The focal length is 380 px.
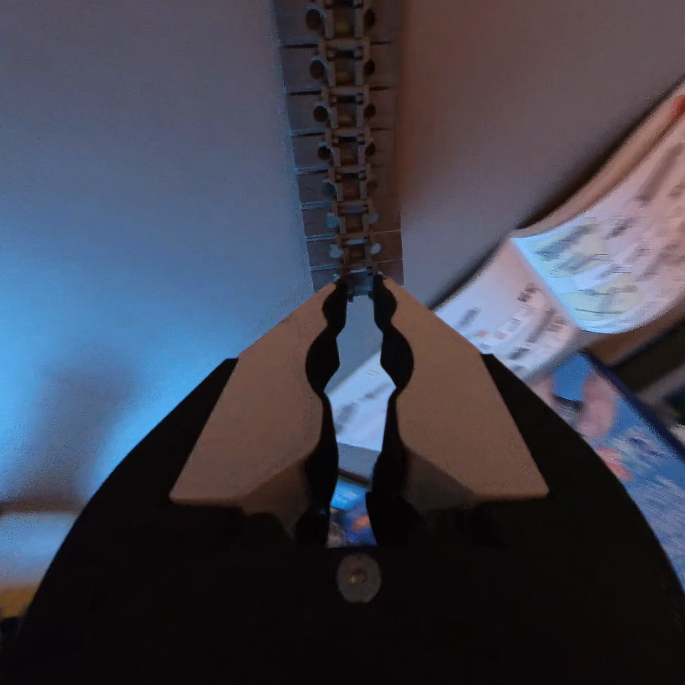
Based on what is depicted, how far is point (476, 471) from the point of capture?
0.07m

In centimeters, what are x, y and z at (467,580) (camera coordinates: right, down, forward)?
(1.7, 3.1, 5.1)

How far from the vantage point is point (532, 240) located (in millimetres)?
178

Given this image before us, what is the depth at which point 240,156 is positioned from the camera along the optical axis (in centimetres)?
12.8

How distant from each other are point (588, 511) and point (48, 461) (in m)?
0.26

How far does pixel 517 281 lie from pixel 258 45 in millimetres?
167

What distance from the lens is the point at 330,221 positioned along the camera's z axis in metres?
0.14

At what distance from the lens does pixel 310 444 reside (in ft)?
0.24

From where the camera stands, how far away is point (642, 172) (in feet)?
0.50

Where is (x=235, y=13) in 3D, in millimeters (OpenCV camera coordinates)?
(-29, -92, 101)

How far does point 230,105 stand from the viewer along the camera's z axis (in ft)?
0.38

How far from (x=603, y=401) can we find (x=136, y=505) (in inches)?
11.94

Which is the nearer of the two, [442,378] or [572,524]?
[572,524]

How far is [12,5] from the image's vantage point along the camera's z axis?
9.2 cm

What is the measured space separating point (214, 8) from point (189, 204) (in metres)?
0.06

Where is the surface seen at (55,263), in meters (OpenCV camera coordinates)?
(-0.102, -0.029, 0.141)

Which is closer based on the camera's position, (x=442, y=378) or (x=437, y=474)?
(x=437, y=474)

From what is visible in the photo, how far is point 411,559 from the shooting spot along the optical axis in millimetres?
54

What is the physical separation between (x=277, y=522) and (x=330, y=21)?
0.12 metres
